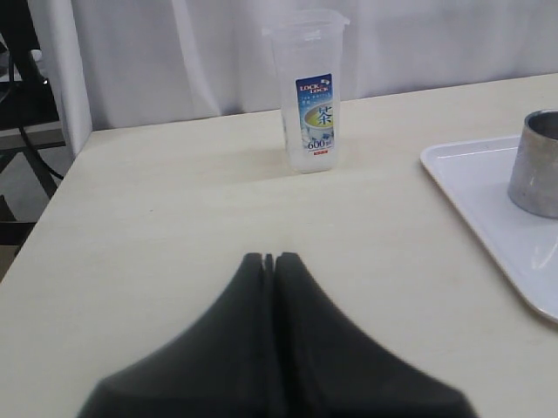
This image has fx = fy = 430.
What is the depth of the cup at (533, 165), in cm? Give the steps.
True span ~ 9.5 cm
Endpoints: (533, 112), (533, 213)
Span in the image = 213 - 112 = 101 px
Depth = focal length * true span / span in the image = 430 * 9.5 / 101 = 40.4 cm
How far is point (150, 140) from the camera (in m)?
0.63
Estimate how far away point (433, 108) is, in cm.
62.6
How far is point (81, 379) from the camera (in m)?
0.31
